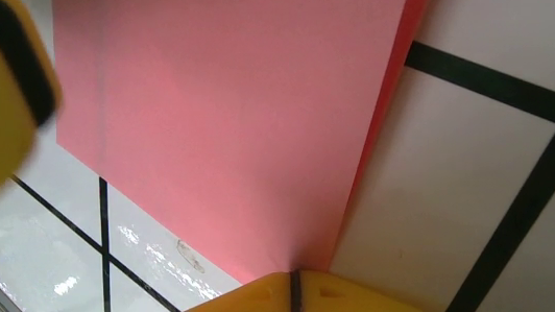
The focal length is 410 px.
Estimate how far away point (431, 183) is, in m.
0.068
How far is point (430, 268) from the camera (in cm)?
7.4
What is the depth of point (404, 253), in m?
0.076
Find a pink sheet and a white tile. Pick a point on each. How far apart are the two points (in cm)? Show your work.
Pink sheet: pixel (227, 17), depth ≈ 7.8 cm
White tile: pixel (457, 152), depth ≈ 6.4 cm
Offset in the image plane ≈ 4.6 cm
Depth offset = 7.8 - 6.4 = 1.4 cm
Total distance = √(offset in the image plane² + depth offset²) = √(4.6² + 1.4²) = 4.8 cm
